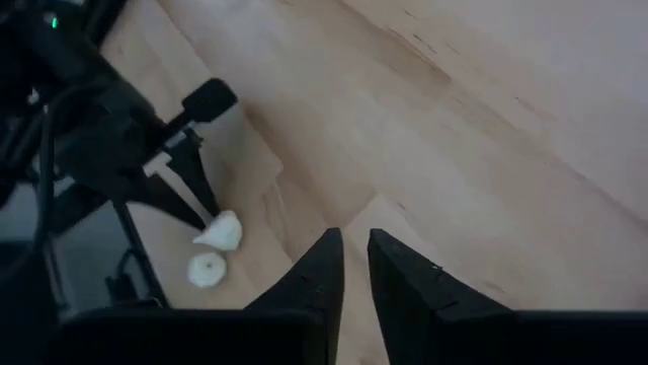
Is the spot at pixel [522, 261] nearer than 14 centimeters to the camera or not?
No
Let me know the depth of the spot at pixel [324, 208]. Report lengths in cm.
About 26.6 centimeters
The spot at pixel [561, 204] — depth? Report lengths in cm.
About 18.9 centimeters
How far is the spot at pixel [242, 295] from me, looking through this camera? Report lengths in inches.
About 11.6 inches
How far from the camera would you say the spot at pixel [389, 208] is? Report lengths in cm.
About 24.0 centimeters
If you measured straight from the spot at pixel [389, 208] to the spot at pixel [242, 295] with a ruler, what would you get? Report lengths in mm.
About 155 millimeters
